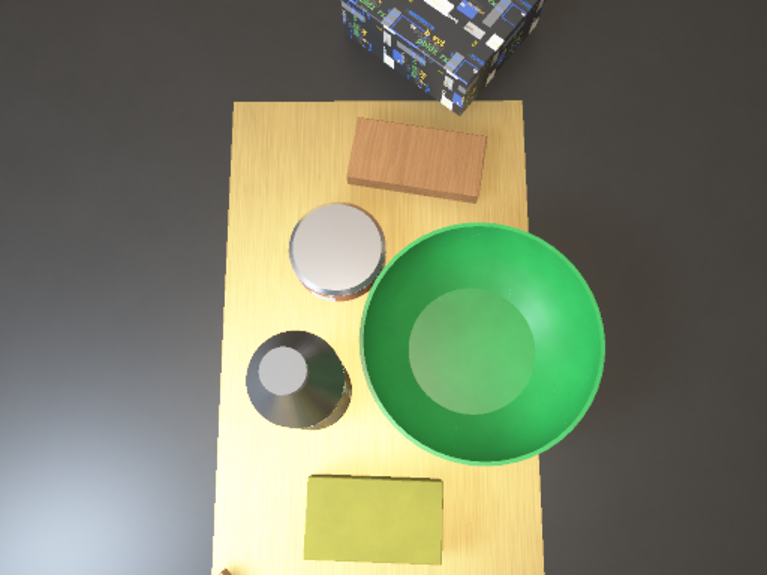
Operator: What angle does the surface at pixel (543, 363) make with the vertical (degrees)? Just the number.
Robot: 54
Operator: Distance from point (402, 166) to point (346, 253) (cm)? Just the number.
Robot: 9.9
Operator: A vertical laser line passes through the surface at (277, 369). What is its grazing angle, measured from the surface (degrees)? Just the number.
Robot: 90
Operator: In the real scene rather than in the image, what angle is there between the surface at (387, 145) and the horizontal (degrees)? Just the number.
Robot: 0
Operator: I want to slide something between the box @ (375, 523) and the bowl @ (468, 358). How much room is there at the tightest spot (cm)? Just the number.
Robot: 1.8
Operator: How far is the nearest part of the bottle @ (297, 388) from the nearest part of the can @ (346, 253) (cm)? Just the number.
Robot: 4.7
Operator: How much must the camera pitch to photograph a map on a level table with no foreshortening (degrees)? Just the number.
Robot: 12
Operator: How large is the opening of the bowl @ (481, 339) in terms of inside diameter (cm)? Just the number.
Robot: 18.8
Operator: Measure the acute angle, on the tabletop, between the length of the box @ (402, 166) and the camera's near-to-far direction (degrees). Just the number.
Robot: 79
